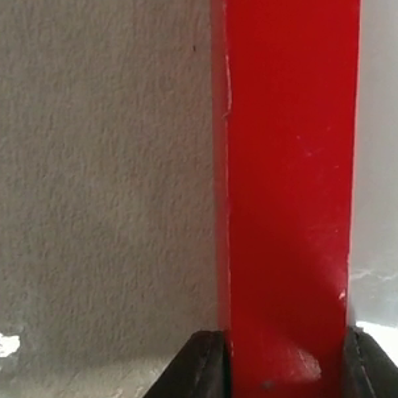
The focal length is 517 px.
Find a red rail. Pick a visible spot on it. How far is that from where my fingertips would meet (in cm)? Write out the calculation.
Where the fingertips would meet: at (284, 361), depth ≈ 9.5 cm
Red rail: at (289, 125), depth ≈ 7.5 cm
Forward = object depth - fingertip depth = 7.5 - 9.5 = -2.0 cm
Right of the fingertips ≈ 0.0 cm
Down from the fingertips ≈ -4.2 cm
Total distance = sqrt(forward^2 + right^2 + down^2) = sqrt((-2.0)^2 + 0.0^2 + (-4.2)^2) = 4.7 cm
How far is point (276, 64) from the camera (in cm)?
7.3
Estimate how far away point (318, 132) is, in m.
0.076
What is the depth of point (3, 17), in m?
0.082
